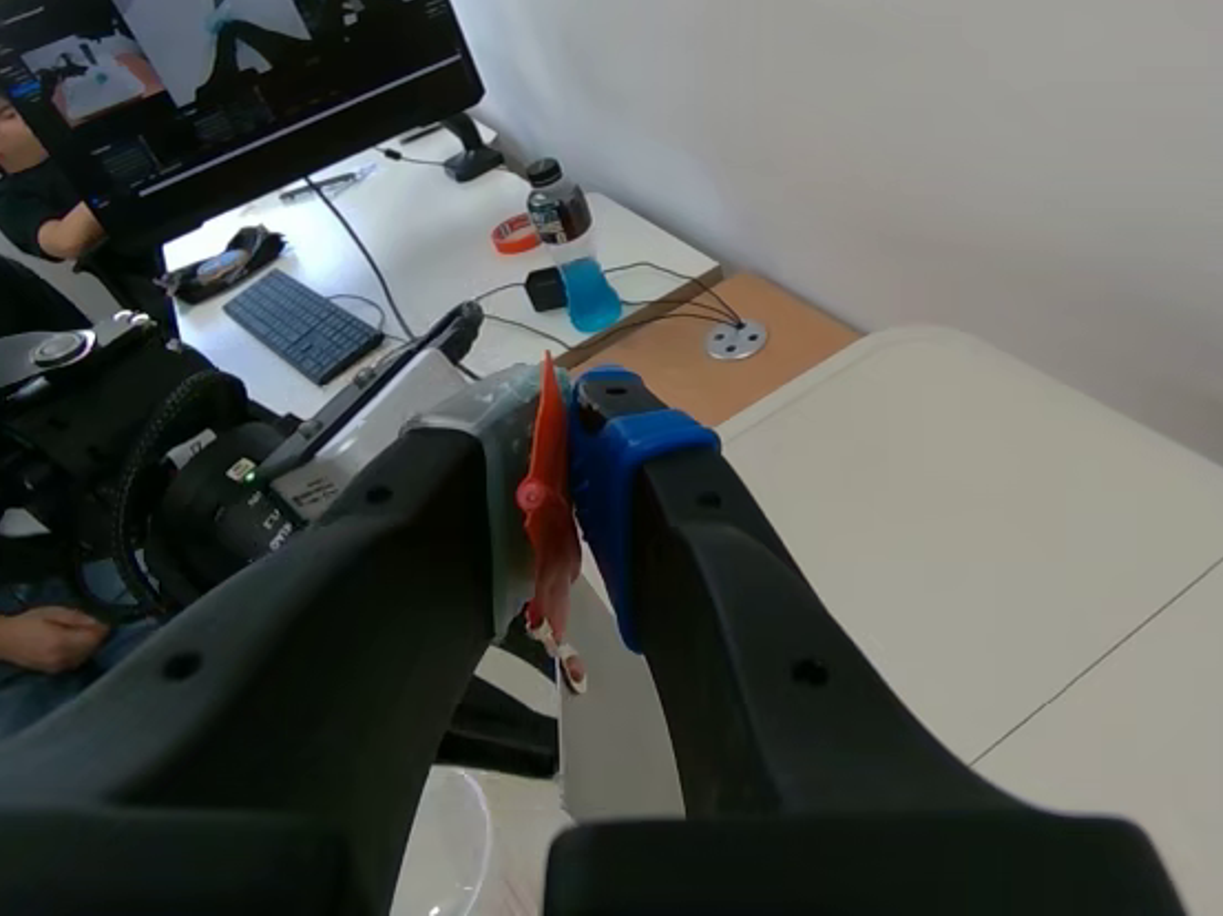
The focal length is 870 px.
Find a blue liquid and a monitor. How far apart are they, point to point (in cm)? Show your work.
Blue liquid: at (593, 306), depth ≈ 111.1 cm
Monitor: at (191, 69), depth ≈ 121.5 cm
Difference across the image ≈ 67.5 cm
Depth difference = 121.5 - 111.1 = 10.4 cm
Straight-line distance = √(difference across the image² + depth difference²) = √(67.5² + 10.4²) = 68.3 cm
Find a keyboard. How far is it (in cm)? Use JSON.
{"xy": [295, 319], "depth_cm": 132.8}
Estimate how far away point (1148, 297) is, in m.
0.638
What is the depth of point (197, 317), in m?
1.461
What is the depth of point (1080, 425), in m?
0.520
